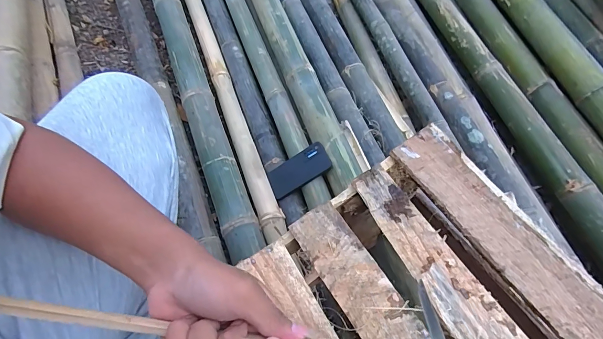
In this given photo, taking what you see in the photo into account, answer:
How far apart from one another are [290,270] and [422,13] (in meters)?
1.29

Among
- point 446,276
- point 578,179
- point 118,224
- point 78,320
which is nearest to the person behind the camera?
point 78,320

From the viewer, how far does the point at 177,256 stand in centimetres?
28.2

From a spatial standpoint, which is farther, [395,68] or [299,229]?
[395,68]

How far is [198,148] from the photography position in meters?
0.85

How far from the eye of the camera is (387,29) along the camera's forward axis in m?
1.11

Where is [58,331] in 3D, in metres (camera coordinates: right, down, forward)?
(-0.261, 0.174, 0.370)

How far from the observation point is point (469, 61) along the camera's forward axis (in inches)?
43.83

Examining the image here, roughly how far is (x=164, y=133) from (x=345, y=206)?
0.28 meters

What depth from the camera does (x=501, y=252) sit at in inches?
13.60

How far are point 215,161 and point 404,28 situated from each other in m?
0.75

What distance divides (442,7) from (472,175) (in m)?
1.06

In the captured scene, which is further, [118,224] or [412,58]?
[412,58]

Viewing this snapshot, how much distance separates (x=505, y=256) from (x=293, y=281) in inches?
8.50

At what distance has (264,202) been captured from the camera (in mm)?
792

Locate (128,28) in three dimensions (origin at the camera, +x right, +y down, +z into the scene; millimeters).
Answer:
(-539, -441, 1071)

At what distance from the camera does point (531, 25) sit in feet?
3.49

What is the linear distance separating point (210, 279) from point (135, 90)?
12.77 inches

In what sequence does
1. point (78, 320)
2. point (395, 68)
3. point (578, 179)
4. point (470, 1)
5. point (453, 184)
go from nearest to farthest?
point (78, 320) → point (453, 184) → point (578, 179) → point (395, 68) → point (470, 1)

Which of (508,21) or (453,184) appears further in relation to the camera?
(508,21)

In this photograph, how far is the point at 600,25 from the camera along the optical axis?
1.14 metres

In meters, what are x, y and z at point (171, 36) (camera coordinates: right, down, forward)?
(-0.379, -0.385, 0.998)

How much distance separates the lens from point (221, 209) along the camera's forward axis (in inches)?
30.57
